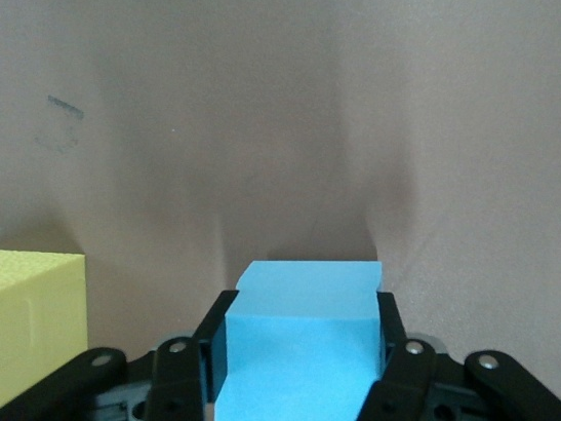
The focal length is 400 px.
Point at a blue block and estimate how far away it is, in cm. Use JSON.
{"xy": [302, 318], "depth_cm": 12.8}
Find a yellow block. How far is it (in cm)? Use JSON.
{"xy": [42, 284], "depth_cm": 17.4}
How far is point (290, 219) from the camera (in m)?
0.192
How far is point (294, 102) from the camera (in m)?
0.187
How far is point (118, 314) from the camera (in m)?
0.201
